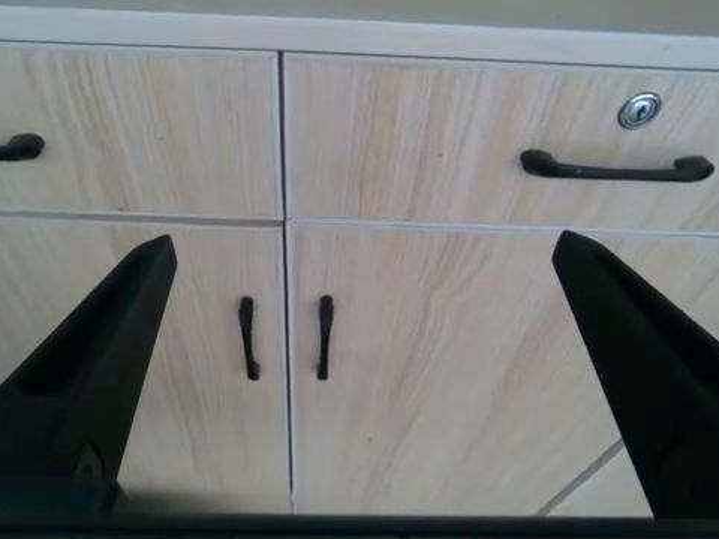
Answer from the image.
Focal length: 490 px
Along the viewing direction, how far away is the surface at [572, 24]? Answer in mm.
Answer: It's about 302 millimetres away.
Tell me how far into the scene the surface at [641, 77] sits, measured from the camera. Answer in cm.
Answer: 32.2 centimetres or so.
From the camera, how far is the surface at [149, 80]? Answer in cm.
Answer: Approximately 29.7 centimetres.
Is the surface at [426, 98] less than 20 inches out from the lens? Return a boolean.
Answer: True
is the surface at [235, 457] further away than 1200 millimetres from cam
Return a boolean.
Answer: False
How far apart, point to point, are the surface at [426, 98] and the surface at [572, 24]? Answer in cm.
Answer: The distance is about 9.4 centimetres.
